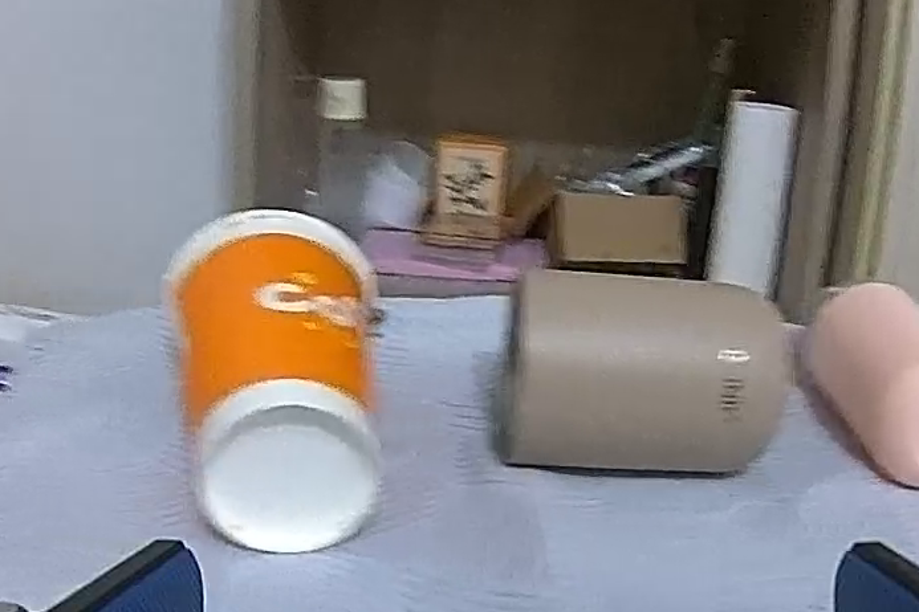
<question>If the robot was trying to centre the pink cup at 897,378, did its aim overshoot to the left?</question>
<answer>Yes.</answer>
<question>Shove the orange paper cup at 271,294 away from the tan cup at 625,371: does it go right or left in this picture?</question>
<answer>Left.</answer>
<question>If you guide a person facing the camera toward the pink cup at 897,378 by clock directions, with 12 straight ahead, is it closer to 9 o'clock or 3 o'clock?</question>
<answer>9 o'clock.</answer>
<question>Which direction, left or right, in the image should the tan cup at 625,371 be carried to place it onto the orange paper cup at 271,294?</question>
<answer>Left.</answer>
